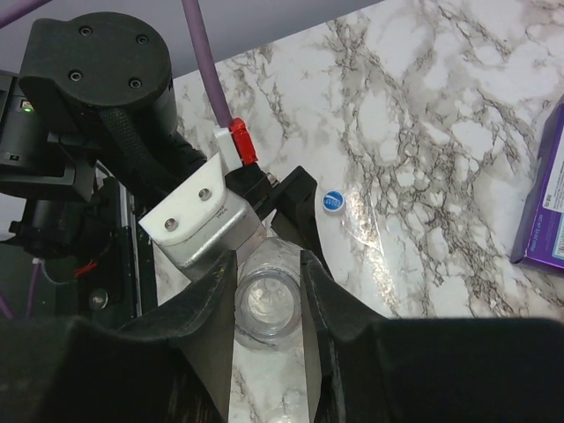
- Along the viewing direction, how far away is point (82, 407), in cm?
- 3.7 centimetres
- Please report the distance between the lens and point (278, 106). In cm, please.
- 51.7 centimetres
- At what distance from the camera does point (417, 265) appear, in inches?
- 15.8 inches
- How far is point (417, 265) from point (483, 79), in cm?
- 26.6 centimetres
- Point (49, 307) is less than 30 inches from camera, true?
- Yes
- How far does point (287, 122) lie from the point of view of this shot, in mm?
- 504 millimetres
